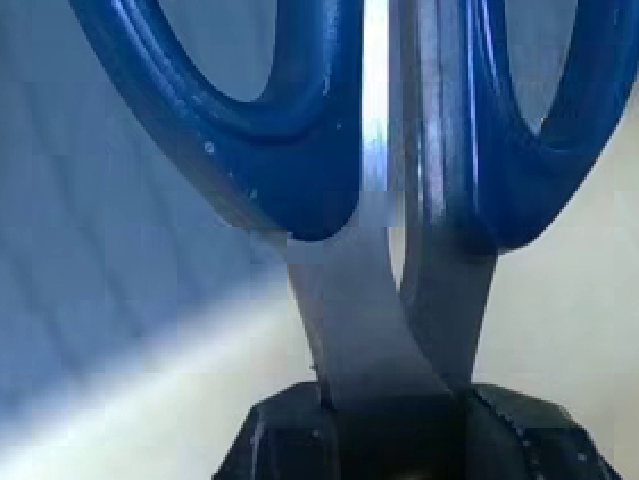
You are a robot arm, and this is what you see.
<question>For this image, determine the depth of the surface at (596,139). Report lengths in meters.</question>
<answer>I'd estimate 0.10 meters.</answer>
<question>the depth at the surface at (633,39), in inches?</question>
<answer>About 4 inches.</answer>
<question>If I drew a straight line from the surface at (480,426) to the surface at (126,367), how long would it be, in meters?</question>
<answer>Just about 0.25 meters.</answer>
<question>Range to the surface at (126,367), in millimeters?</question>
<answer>Estimated at 325 millimeters.</answer>
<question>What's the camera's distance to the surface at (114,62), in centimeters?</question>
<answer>8 centimeters or so.</answer>
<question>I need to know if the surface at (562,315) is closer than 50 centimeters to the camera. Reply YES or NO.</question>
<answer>YES</answer>
